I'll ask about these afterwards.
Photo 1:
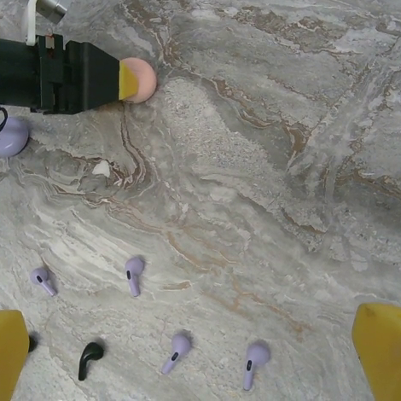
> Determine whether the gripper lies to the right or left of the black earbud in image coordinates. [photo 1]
right
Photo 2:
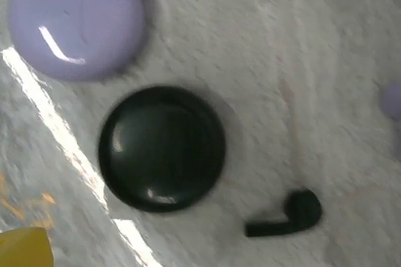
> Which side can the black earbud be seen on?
right
